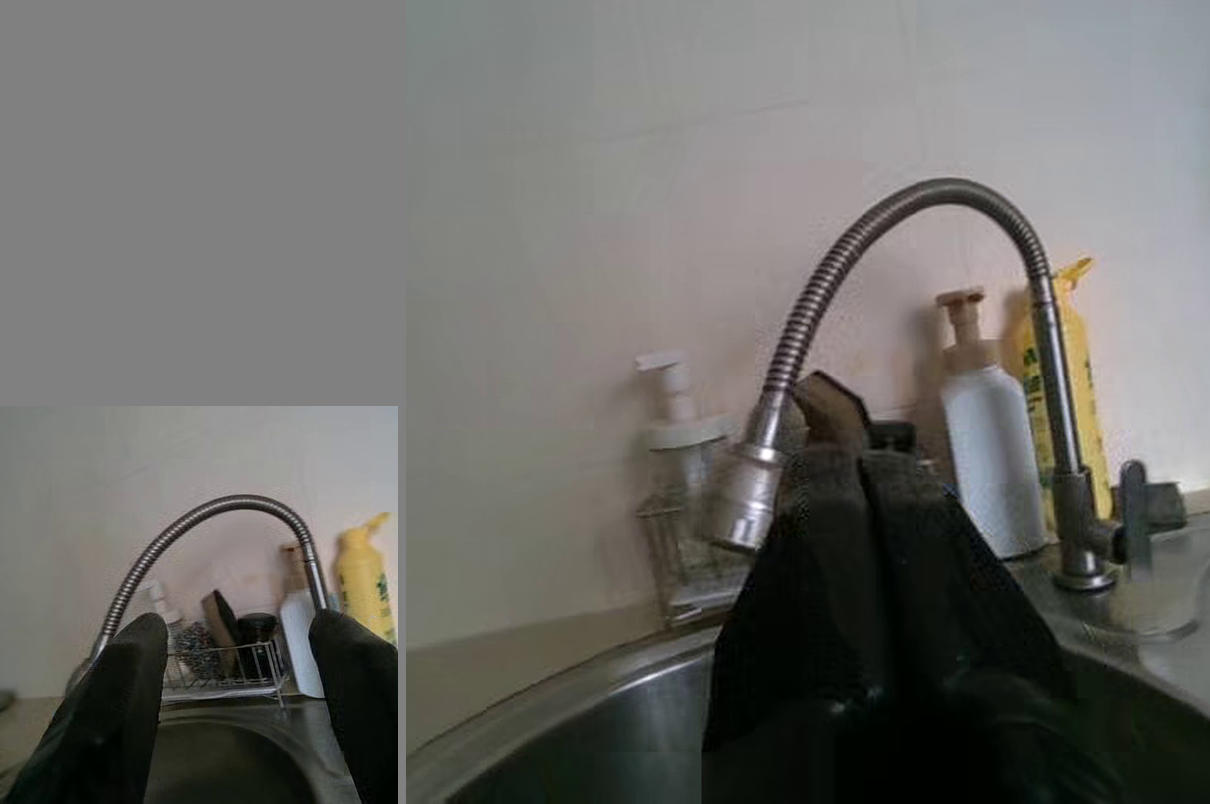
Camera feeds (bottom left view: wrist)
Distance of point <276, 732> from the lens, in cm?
Roughly 37.1 cm.
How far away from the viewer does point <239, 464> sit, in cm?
Estimated at 44.7 cm.
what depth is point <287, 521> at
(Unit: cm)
About 32.4 cm from the camera.
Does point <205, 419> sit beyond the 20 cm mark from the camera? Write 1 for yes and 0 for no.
1
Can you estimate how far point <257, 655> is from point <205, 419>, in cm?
I'd say 32.8 cm.
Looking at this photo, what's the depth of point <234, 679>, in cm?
The depth is 44.3 cm.
